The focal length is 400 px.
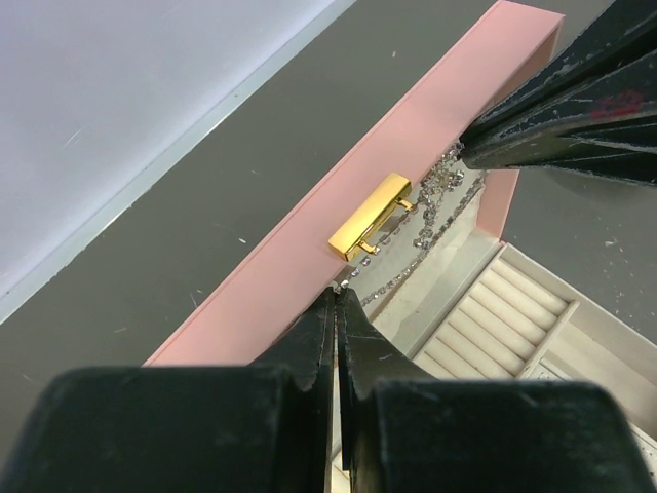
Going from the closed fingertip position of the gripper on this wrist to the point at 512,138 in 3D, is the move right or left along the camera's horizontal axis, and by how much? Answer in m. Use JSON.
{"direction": "right", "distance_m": 0.056}

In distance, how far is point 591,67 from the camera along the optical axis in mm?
103

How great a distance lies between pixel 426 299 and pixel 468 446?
0.255 metres

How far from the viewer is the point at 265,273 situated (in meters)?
0.122

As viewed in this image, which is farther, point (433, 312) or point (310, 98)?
point (310, 98)

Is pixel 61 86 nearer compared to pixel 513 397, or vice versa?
pixel 513 397

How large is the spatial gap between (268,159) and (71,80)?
0.182 metres

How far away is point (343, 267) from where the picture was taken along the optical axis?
121mm

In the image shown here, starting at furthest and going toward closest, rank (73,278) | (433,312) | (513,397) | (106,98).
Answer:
(73,278) > (106,98) > (433,312) > (513,397)

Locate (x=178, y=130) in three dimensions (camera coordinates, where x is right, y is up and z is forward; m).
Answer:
(-0.173, 0.129, 0.443)

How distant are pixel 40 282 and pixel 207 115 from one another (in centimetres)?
24.3

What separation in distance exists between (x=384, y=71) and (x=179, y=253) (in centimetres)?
30.3

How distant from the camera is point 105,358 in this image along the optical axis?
355 millimetres

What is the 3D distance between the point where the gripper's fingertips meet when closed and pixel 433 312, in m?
0.149

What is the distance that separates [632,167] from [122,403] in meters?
0.154

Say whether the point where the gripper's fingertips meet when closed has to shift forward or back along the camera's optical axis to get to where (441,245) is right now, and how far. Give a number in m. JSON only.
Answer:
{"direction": "forward", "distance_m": 0.103}

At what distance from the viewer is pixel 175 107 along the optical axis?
42.6cm

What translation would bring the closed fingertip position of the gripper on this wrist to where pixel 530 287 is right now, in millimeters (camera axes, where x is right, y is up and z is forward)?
(143, -10, 144)

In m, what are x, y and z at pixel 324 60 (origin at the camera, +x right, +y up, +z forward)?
(-0.011, 0.220, 0.470)

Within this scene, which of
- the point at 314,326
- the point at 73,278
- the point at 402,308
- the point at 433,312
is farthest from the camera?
the point at 73,278

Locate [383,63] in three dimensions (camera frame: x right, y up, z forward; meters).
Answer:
(0.058, 0.214, 0.464)

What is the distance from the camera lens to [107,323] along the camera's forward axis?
1.204 ft

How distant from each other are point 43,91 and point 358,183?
1.047 feet

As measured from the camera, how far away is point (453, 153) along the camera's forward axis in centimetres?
14.7

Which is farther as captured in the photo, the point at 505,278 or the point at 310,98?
the point at 310,98

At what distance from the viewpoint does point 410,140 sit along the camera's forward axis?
0.449 ft

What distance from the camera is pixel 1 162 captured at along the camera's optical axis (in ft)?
1.059
